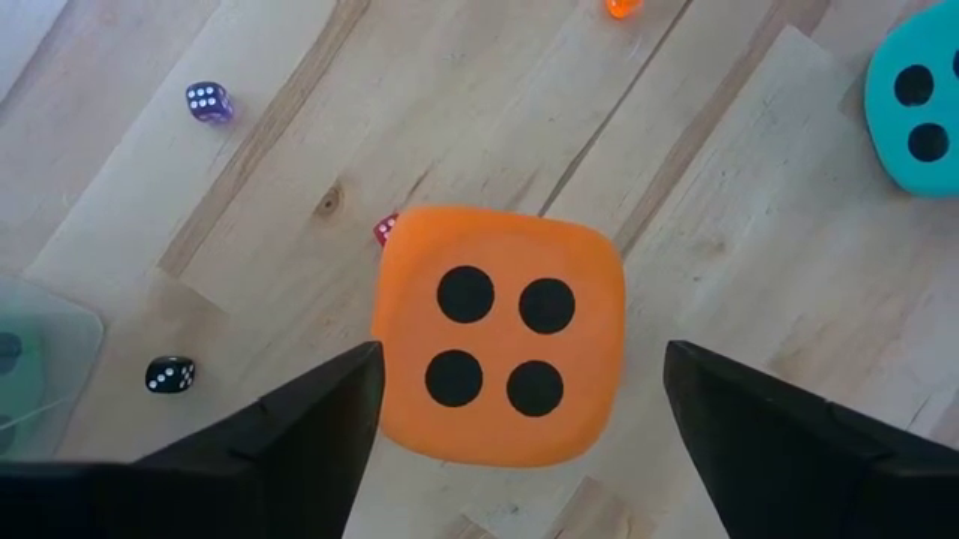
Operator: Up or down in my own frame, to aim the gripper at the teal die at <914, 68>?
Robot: up
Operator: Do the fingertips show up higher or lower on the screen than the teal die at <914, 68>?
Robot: Lower
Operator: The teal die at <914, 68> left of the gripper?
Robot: No
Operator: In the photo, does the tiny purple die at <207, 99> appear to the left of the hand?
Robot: Yes
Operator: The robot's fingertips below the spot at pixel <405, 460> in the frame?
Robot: No
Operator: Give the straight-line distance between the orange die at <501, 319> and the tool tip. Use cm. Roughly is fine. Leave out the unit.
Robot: 4
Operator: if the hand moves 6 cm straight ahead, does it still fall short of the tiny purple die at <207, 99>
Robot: Yes
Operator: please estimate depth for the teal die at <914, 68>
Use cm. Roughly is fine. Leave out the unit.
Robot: 21
